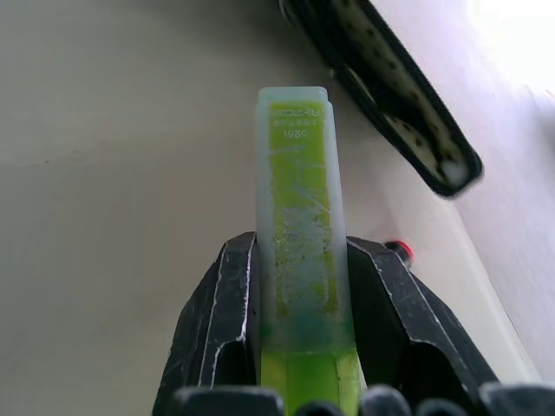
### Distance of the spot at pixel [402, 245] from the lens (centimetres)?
About 19.7cm from the camera.

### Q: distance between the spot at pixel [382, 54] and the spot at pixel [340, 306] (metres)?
About 0.136m.

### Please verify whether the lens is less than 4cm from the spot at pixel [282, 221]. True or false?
False.

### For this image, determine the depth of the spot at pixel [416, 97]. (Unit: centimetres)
Approximately 16.2cm.

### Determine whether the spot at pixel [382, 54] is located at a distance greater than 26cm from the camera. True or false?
False.

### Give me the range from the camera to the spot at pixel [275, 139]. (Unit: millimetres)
It's about 98mm away.

